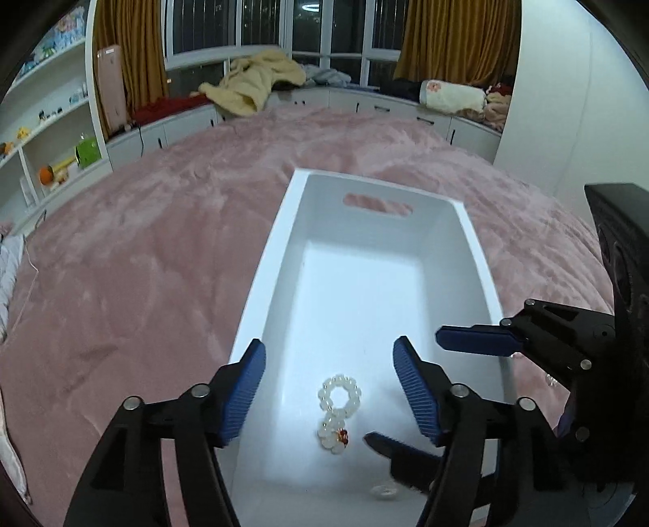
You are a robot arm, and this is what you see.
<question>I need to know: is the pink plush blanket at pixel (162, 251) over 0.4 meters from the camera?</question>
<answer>No</answer>
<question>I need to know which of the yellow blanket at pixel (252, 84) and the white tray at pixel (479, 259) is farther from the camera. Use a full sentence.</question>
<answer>Of the yellow blanket at pixel (252, 84) and the white tray at pixel (479, 259), the one sitting further away is the yellow blanket.</answer>
